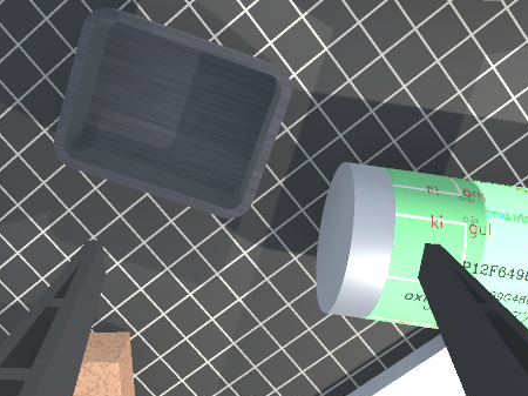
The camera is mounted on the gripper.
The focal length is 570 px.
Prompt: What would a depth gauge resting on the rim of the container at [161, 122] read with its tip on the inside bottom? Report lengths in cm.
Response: 3

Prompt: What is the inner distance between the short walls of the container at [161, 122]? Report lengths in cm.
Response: 7

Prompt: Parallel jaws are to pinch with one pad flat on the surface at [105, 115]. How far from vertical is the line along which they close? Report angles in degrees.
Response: 0

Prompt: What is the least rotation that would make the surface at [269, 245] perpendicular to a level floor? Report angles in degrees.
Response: 90

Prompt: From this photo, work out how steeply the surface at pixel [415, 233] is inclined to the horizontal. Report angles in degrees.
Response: 28

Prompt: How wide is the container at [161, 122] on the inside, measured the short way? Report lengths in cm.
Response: 6

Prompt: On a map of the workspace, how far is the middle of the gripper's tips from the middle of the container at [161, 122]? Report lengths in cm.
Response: 4

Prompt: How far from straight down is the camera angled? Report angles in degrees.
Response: 15

